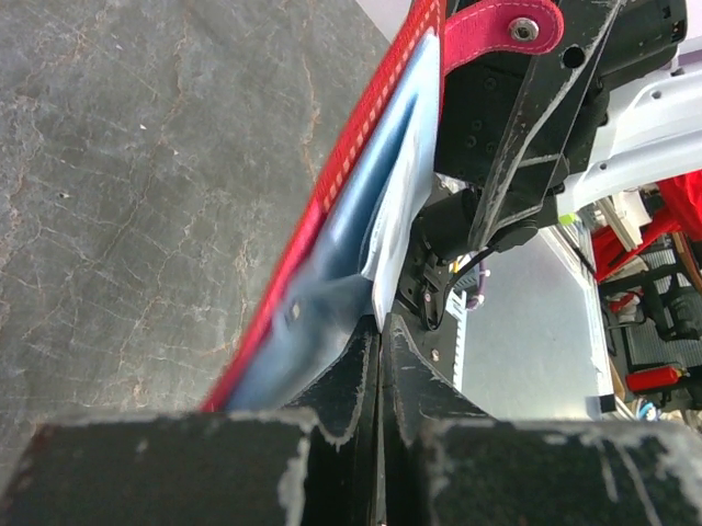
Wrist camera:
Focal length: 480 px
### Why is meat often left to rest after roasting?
Resting lets the juices settle back into the meat so fewer run out when it is cut.

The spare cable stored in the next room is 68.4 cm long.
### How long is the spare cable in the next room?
The spare cable is 68.4 cm long.

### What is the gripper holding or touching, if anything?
A clear plastic sleeve with red trim

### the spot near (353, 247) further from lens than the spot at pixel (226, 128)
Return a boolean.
false

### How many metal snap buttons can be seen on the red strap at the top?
One

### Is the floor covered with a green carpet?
No, the floor is a bare grey surface with cracks.

